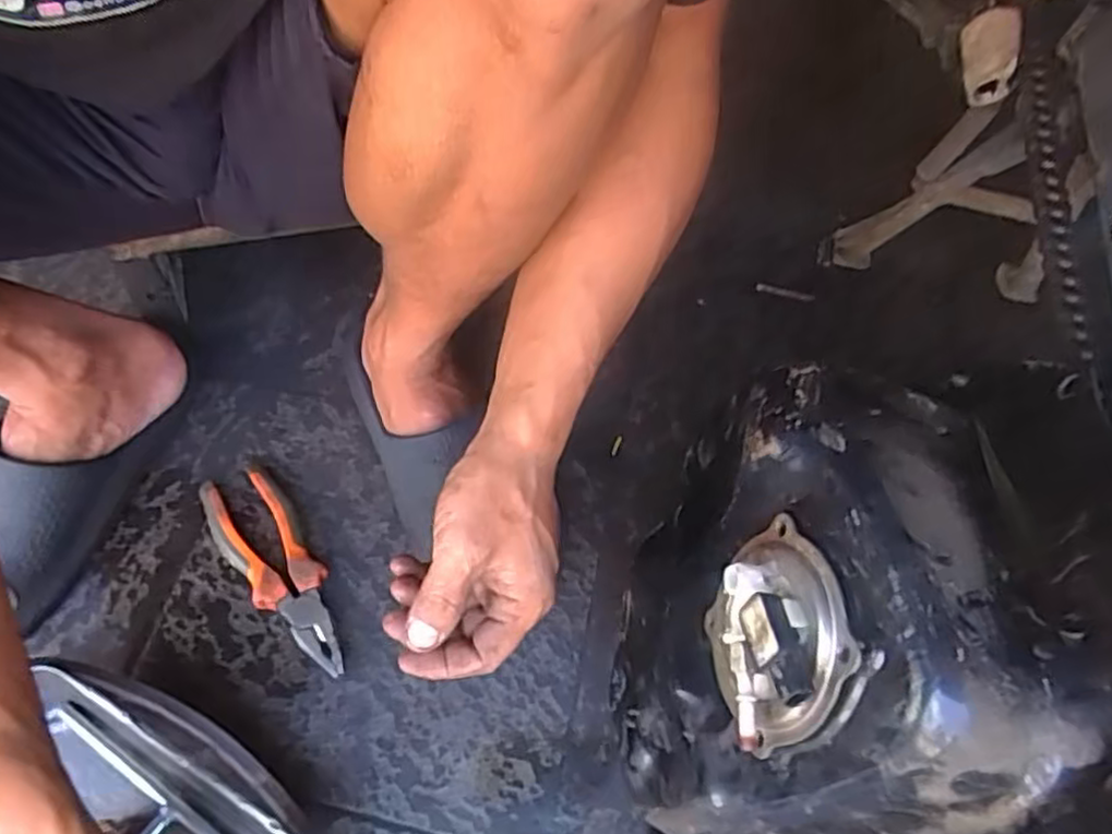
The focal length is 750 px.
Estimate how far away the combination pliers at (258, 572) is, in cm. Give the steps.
Opposite edges: (247, 476), (342, 653)
Real size across the view ≈ 14.5 cm
Apparent size = sqrt((342 - 247)^2 + (653 - 476)^2) = 201 px
Distance = focal length * real size / apparent size = 750 * 14.5 / 201 = 54.1 cm
